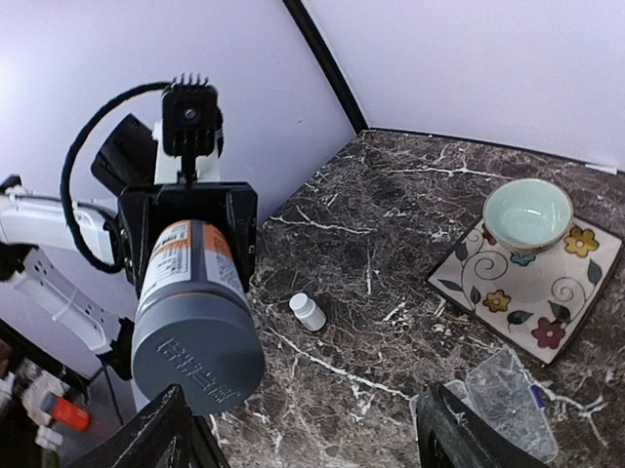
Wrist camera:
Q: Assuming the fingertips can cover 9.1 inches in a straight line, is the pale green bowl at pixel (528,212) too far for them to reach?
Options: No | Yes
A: Yes
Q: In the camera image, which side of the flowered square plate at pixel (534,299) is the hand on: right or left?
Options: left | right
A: left
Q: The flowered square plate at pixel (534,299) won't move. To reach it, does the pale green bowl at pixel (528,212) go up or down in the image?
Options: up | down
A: down
